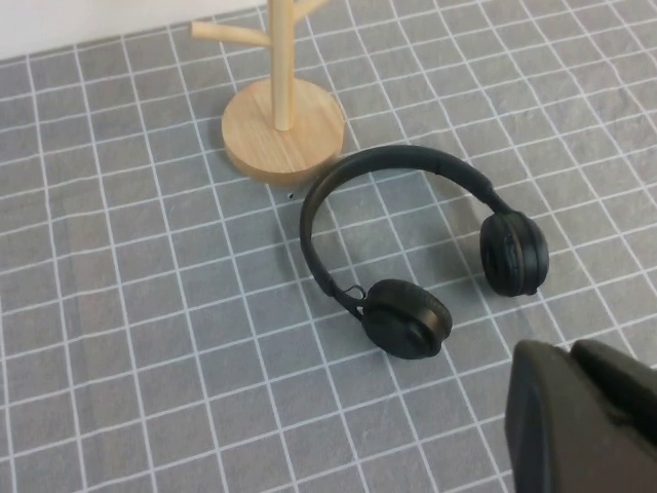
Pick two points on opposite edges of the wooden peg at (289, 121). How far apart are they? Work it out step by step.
Actual size: about 13.9 cm
Opposite edges: (263, 31), (307, 180)
Apparent size = sqrt((307 - 263)^2 + (180 - 31)^2) = 155 px
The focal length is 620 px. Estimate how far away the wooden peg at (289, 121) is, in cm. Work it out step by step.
Depth = focal length * actual size / apparent size = 620 * 13.9 / 155 = 55.6 cm
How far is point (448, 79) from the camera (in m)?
0.643
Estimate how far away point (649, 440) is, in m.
0.077
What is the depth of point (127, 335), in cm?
50.3
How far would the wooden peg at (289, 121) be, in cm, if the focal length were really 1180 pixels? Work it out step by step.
Depth = focal length * actual size / apparent size = 1180 * 13.9 / 155 = 105.8 cm
